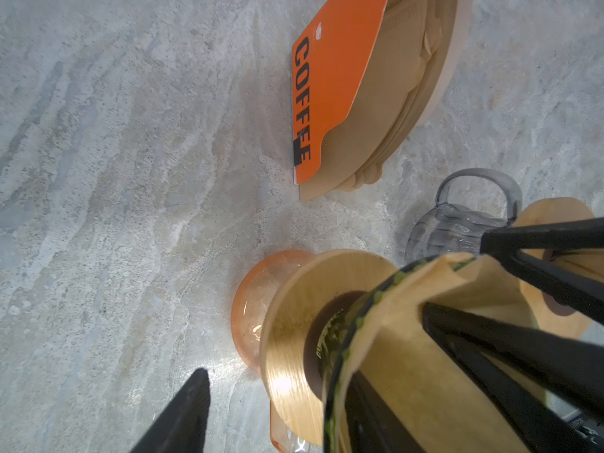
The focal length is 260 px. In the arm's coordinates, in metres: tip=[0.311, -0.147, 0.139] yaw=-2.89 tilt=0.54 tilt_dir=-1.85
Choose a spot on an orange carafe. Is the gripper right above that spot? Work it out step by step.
Orange carafe: pixel (248, 309)
Where the gripper would land: (258, 347)
Error right in the image ≈ 0.013 m (measured in the arm's xy plane; from this camera angle, the point appears left of the landing spot)
Error up in the image ≈ -0.010 m (measured in the arm's xy plane; from this camera angle, the point appears above the landing spot)
Image right, in the arm's axes = (cos(yaw), sin(yaw)) = (cos(-2.89), sin(-2.89)) = (-0.969, -0.249)
Image up, in the arm's axes = (-sin(yaw), cos(yaw)) = (0.249, -0.969)
Move = error right * image right + error up * image up = 0.013 * (-0.969, -0.249) + (-0.010) * (0.249, -0.969) = (-0.015, 0.006) m
New position = tip + move = (0.311, -0.147) + (-0.015, 0.006) = (0.296, -0.141) m
Length of the move = sqrt((-0.015)^2 + 0.006^2) = 0.016 m
Lined up (within 0.02 m)? 0.016 < 0.02, so yes
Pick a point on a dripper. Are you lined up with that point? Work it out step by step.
Dripper: pixel (291, 324)
Where the gripper would land: (258, 347)
Error right in the image ≈ 0.017 m
Error up in the image ≈ 0.009 m
Image right, in the arm's axes = (cos(yaw), sin(yaw)) = (cos(-2.89), sin(-2.89)) = (-0.969, -0.249)
Image up, in the arm's axes = (-sin(yaw), cos(yaw)) = (0.249, -0.969)
Move = error right * image right + error up * image up = 0.017 * (-0.969, -0.249) + 0.009 * (0.249, -0.969) = (-0.014, -0.013) m
New position = tip + move = (0.311, -0.147) + (-0.014, -0.013) = (0.297, -0.160) m
Length of the move = sqrt((-0.014)^2 + (-0.013)^2) = 0.019 m
Lined up (within 0.02 m)? 0.019 < 0.02, so yes
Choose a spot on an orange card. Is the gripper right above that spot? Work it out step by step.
Orange card: pixel (330, 91)
Where the gripper would land: (258, 347)
Error right in the image ≈ 0.058 m
Error up in the image ≈ 0.141 m
Image right, in the arm's axes = (cos(yaw), sin(yaw)) = (cos(-2.89), sin(-2.89)) = (-0.969, -0.249)
Image up, in the arm's axes = (-sin(yaw), cos(yaw)) = (0.249, -0.969)
Move = error right * image right + error up * image up = 0.058 * (-0.969, -0.249) + 0.141 * (0.249, -0.969) = (-0.021, -0.151) m
New position = tip + move = (0.311, -0.147) + (-0.021, -0.151) = (0.290, -0.298) m
Length of the move = sqrt((-0.021)^2 + (-0.151)^2) = 0.152 m
Lined up (within 0.02 m)? 0.152 >= 0.02, so no
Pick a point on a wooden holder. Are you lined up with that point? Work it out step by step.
Wooden holder: pixel (561, 211)
Where the gripper would land: (258, 347)
Error right in the image ≈ 0.215 m
Error up in the image ≈ 0.066 m
Image right, in the arm's axes = (cos(yaw), sin(yaw)) = (cos(-2.89), sin(-2.89)) = (-0.969, -0.249)
Image up, in the arm's axes = (-sin(yaw), cos(yaw)) = (0.249, -0.969)
Move = error right * image right + error up * image up = 0.215 * (-0.969, -0.249) + 0.066 * (0.249, -0.969) = (-0.192, -0.117) m
New position = tip + move = (0.311, -0.147) + (-0.192, -0.117) = (0.119, -0.264) m
Length of the move = sqrt((-0.192)^2 + (-0.117)^2) = 0.225 m
Lined up (within 0.02 m)? 0.225 >= 0.02, so no
